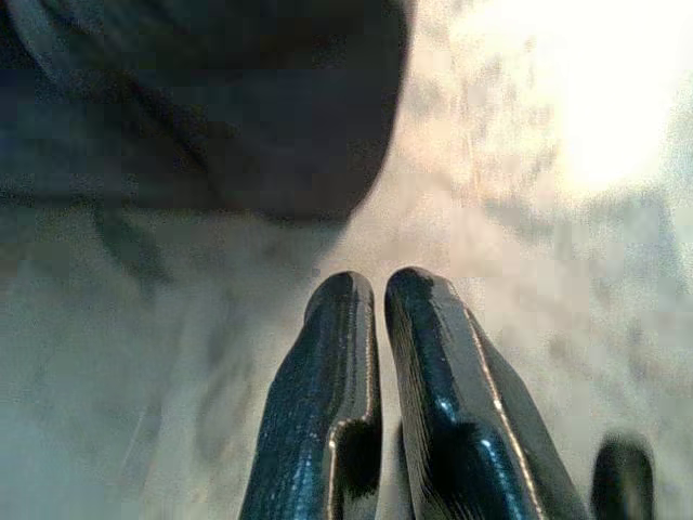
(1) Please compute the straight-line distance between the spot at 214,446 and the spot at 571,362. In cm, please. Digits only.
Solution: 52.0
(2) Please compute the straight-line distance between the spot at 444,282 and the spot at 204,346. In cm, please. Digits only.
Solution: 64.2
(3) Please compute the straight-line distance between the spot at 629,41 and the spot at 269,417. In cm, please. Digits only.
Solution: 93.8
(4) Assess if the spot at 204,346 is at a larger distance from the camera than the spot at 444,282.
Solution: Yes
